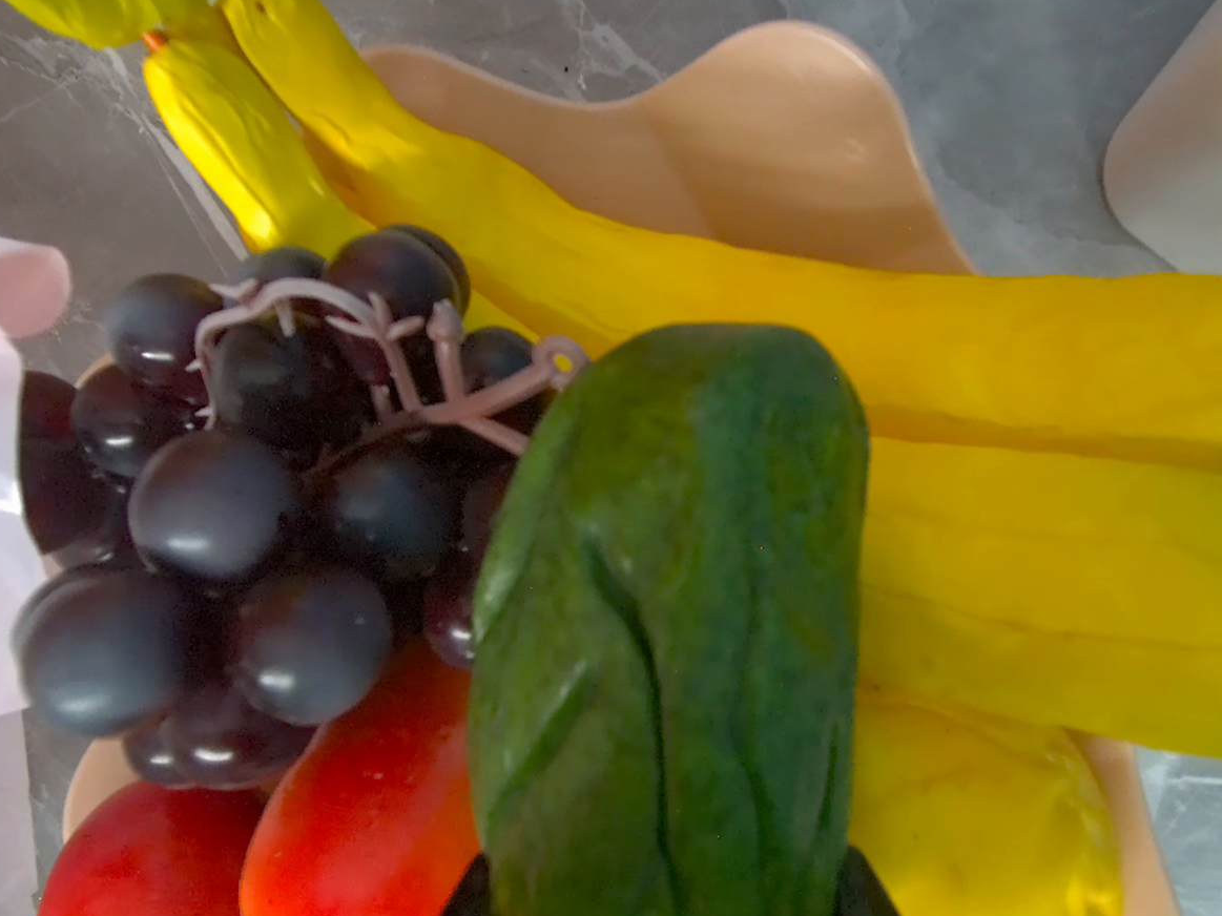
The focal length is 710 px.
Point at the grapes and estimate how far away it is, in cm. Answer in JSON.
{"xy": [214, 505], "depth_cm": 8.4}
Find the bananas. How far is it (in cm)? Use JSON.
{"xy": [1064, 362], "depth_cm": 10.4}
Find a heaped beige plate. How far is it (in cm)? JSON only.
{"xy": [750, 124], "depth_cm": 14.6}
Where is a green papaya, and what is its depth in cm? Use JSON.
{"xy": [661, 581], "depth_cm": 7.2}
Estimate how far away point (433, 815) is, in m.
0.11
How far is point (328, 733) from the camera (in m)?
0.11
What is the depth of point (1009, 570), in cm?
9.5
